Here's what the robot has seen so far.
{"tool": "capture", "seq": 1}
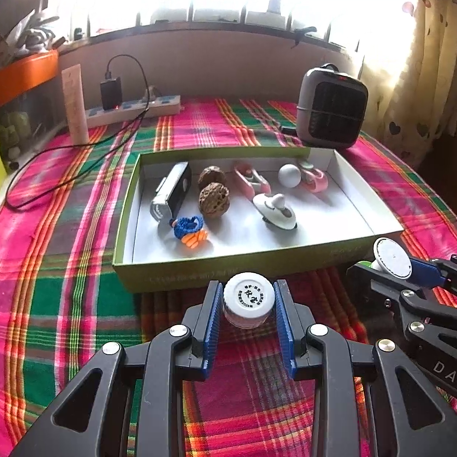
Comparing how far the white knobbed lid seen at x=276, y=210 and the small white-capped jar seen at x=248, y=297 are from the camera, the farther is the white knobbed lid.
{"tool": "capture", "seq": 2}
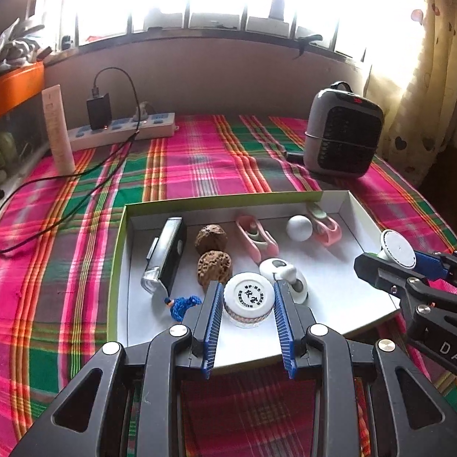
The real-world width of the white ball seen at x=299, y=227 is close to 2.7 cm.
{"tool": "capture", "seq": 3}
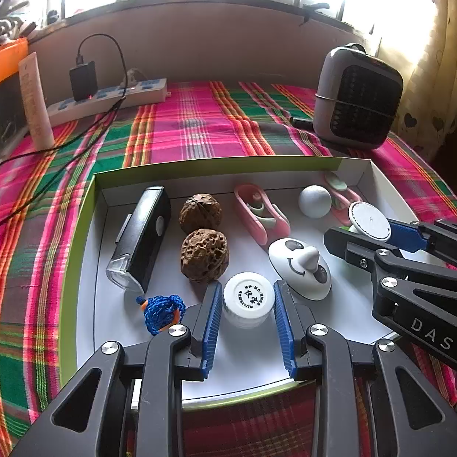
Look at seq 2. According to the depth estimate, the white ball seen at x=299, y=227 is 21.4 cm from the camera.
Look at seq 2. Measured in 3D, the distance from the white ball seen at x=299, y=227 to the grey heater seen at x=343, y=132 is 17.0 cm.
